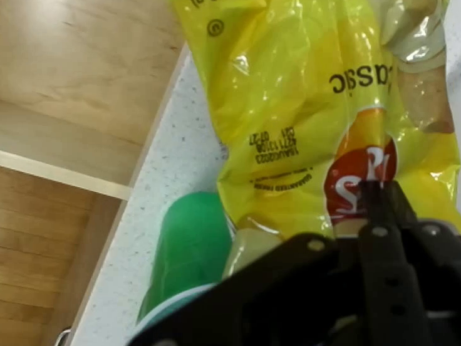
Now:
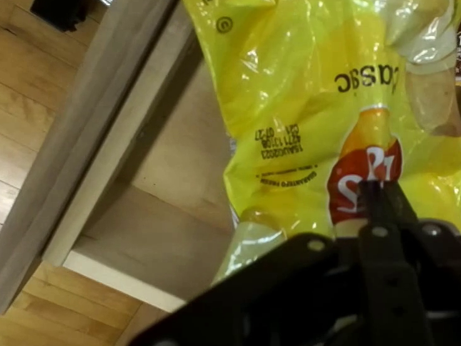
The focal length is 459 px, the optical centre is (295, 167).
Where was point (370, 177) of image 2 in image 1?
moved
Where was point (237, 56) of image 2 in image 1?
moved
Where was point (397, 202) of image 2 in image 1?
on the gripper
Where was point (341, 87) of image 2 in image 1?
moved
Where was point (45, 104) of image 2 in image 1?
out of view
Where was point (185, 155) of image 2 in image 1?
[9, 48]
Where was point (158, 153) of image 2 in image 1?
out of view
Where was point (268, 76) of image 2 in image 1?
moved
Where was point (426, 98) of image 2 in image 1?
moved
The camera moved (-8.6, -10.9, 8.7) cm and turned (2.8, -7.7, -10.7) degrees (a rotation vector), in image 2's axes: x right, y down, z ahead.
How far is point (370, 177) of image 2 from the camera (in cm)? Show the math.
Same point in image 1: it moved, so can't triangulate
Depth by eye ≈ 16.4 cm
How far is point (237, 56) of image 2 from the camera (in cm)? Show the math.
Same point in image 1: it moved, so can't triangulate
Depth by eye ≈ 16.2 cm
